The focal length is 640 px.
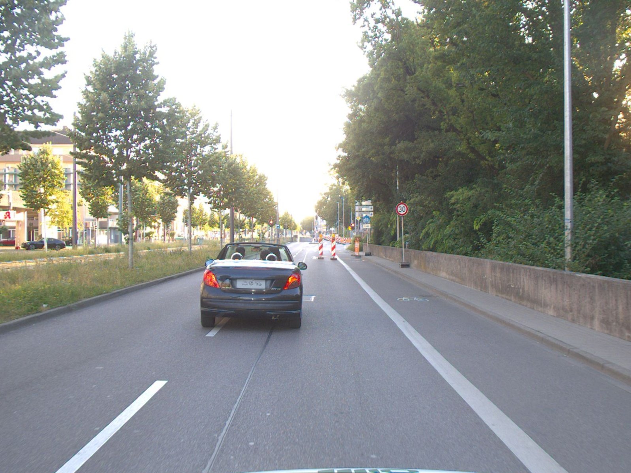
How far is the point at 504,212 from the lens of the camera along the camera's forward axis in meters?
18.1

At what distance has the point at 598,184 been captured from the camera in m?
15.4

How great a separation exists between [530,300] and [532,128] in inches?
184

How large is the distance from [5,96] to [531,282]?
1039 cm

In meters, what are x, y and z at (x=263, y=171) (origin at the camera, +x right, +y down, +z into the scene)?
(-4.94, -5.90, 61.08)

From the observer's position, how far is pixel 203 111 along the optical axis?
3206 cm

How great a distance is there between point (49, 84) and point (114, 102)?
9778 mm

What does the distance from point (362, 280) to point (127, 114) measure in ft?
30.9

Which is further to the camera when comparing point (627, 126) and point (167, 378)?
point (627, 126)

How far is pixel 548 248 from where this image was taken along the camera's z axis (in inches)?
520

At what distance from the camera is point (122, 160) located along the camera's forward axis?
2083 centimetres

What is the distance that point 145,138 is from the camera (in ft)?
69.8

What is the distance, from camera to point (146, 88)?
20994mm

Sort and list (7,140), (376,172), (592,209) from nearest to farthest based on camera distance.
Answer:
(7,140) < (592,209) < (376,172)

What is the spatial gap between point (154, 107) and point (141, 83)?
3.86 feet

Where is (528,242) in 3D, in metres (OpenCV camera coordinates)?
(5.18, 0.14, 15.32)

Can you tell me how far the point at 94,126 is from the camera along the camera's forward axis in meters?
20.2

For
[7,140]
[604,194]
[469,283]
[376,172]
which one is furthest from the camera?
[376,172]

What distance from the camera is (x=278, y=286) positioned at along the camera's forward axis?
9905mm

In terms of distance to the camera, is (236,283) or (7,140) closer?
(236,283)

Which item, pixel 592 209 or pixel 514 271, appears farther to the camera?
pixel 514 271

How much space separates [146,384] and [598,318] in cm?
697

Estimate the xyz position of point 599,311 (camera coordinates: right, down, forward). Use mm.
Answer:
(4425, 1111, 9800)
